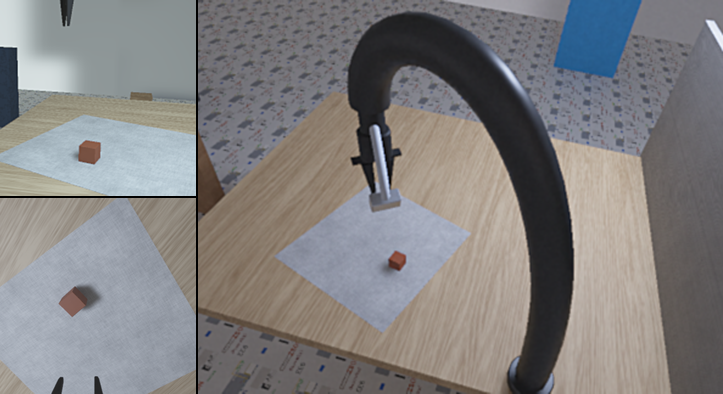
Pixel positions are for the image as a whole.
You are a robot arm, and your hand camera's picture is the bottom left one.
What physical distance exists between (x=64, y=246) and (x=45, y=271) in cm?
5.0

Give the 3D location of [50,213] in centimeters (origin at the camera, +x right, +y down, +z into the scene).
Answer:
(-7.0, -12.1, 29.7)

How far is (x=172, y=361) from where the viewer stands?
1.224 ft

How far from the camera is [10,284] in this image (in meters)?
0.333

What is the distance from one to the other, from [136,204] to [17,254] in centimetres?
19.7

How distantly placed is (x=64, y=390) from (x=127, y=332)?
0.178 metres

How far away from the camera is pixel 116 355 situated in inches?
14.64

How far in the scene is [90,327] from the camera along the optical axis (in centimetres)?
35.5

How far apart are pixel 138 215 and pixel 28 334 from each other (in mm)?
273

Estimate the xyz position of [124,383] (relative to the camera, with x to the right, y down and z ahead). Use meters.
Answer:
(0.052, 0.174, 0.392)

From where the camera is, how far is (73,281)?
329mm

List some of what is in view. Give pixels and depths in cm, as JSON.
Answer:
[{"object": "cube", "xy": [73, 301], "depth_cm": 30.7}]

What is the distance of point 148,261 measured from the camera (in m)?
0.315

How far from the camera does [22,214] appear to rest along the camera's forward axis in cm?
29.9

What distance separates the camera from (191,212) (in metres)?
0.292
